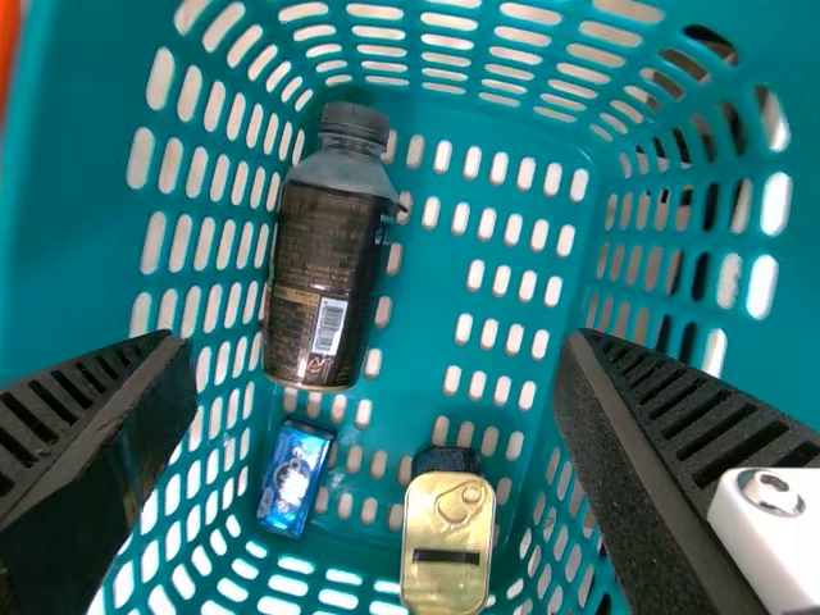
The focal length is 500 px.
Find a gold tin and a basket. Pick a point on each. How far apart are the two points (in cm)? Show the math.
Gold tin: pixel (449, 531), depth ≈ 31.2 cm
Basket: pixel (513, 256), depth ≈ 33.7 cm
Offset across the image ≈ 18.0 cm
Depth offset = 33.7 - 31.2 = 2.5 cm
Straight-line distance = √(offset across the image² + depth offset²) = √(18.0² + 2.5²) = 18.2 cm
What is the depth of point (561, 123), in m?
0.302
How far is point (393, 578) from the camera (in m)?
0.347
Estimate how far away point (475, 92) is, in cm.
29.4
